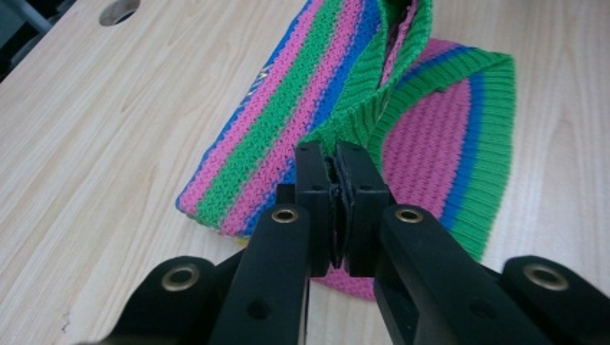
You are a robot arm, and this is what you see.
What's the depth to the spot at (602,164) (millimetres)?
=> Roughly 149 mm
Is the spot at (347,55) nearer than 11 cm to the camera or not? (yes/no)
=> No
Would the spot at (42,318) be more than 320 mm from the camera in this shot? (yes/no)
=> No
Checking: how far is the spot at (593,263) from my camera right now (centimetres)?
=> Roughly 13.1 cm
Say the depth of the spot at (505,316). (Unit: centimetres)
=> Roughly 4.5 cm
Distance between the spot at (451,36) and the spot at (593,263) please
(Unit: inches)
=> Roughly 6.0 in
